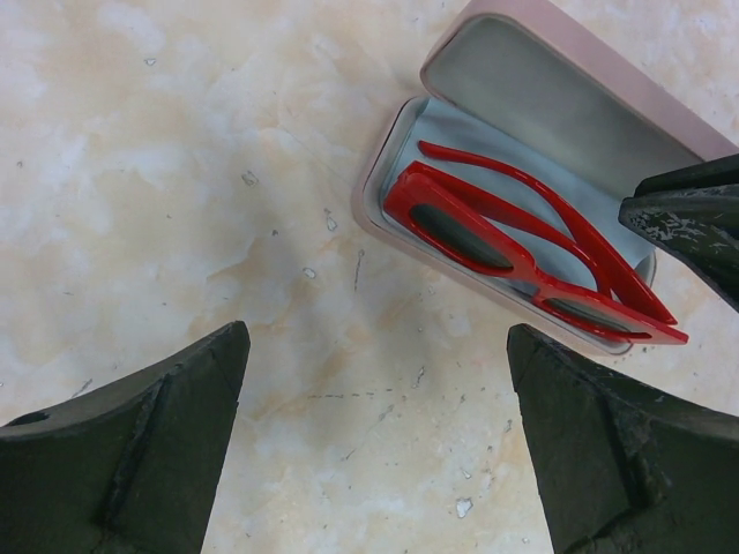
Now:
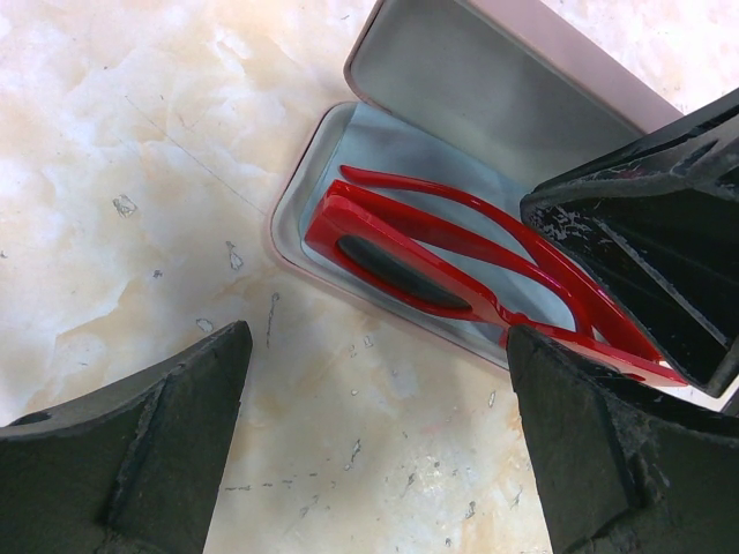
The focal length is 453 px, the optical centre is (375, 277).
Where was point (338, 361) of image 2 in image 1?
[408, 305]
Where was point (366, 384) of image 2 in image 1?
[429, 324]
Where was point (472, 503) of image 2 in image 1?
[510, 421]
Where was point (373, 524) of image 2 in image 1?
[433, 430]
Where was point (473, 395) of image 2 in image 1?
hidden
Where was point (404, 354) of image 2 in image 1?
[459, 302]
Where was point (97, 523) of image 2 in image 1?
on the gripper
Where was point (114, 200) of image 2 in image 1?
[243, 175]
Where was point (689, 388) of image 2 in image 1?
[698, 342]
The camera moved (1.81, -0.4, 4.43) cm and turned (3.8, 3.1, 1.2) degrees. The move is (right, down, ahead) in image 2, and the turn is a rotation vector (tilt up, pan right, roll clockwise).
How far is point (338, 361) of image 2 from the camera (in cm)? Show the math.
Match in image 1: (408, 305)
Lens distortion: small
Without the rotation = (408, 305) rotated by (-3.8, -3.1, -1.2) degrees = (384, 335)
Parallax in x = 384 − 338 = 46 px
Pixels from centre = 384 − 375 = 9 px
Depth = (focal length × move right − pixels from centre × move ahead) ÷ parallax = (453 × 1.81 − 9 × 4.43) ÷ 46 = (819.93 − 39.87) ÷ 46 = 780.06 ÷ 46 = 17.0 cm
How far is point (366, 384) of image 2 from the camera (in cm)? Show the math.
Match in image 1: (429, 324)
Lens distortion: small
Without the rotation = (429, 324) rotated by (-3.8, -3.1, -1.2) degrees = (406, 353)
Parallax in x = 406 − 366 = 40 px
Pixels from centre = 406 − 375 = 31 px
Depth = (focal length × move right − pixels from centre × move ahead) ÷ parallax = (453 × 1.81 − 31 × 4.43) ÷ 40 = (819.93 − 137.33) ÷ 40 = 682.6 ÷ 40 = 17.1 cm
